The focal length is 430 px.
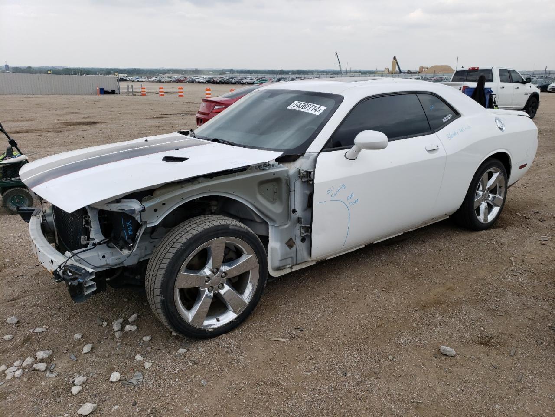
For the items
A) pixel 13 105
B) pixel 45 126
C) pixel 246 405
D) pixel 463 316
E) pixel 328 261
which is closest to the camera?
pixel 246 405

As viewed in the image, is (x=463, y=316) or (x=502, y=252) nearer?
(x=463, y=316)

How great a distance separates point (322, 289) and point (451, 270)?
1.27 m

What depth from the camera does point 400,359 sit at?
8.98 feet

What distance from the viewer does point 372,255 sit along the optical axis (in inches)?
167

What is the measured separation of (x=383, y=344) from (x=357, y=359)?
259 millimetres

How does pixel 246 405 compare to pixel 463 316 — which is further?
pixel 463 316

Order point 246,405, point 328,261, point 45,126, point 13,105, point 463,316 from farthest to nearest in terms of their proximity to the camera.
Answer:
point 13,105 → point 45,126 → point 328,261 → point 463,316 → point 246,405

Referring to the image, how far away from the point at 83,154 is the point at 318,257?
200 cm

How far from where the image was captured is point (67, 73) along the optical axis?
231ft

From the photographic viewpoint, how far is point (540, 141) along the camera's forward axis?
35.3 feet

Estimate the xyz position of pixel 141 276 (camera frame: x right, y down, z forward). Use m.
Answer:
(-0.94, 0.47, 2.97)

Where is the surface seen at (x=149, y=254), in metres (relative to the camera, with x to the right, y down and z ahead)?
(-0.86, 0.31, 2.94)

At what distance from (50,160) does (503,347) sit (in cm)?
353

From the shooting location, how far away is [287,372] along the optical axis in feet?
8.67

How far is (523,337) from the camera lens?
2.96 meters

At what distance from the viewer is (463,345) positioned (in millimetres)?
2883

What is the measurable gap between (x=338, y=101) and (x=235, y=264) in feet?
5.17

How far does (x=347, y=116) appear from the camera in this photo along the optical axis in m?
3.44

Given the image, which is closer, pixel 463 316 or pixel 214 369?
pixel 214 369

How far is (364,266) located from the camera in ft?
13.1

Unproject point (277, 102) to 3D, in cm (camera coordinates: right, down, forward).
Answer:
(0, -93, 381)

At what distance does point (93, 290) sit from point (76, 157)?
1191 mm
